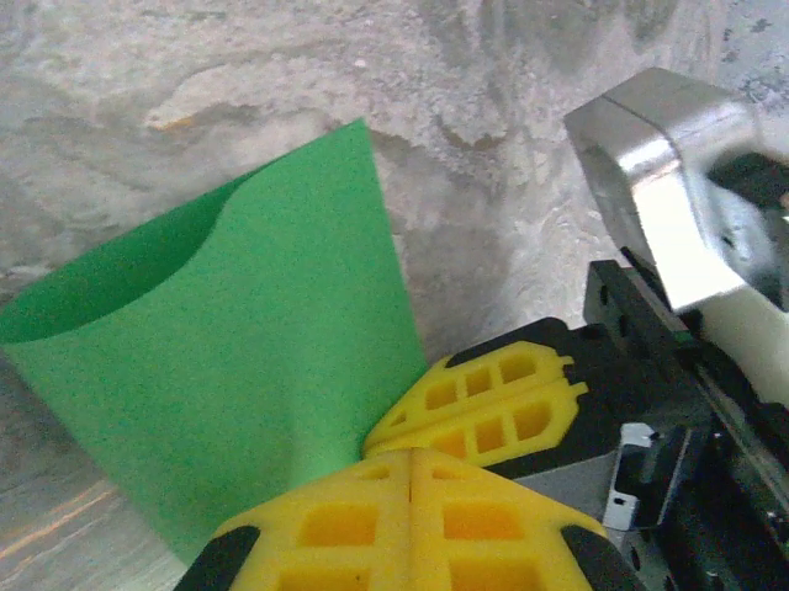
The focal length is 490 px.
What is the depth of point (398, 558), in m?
0.058
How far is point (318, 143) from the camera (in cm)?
10.7
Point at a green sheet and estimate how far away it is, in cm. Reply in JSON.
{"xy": [220, 351], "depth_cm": 9.8}
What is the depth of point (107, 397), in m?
0.082
